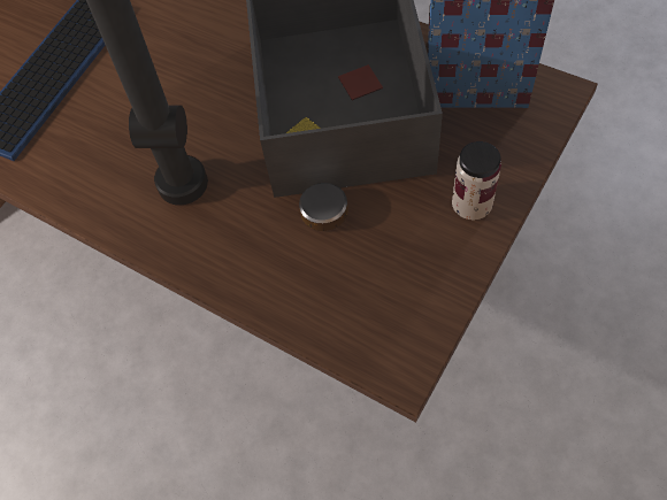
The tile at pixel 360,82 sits 1.49m from the camera.
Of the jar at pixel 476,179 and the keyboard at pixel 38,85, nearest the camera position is the jar.
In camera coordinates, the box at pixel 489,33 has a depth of 1.28m.
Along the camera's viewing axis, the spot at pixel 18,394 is 1.90m out.
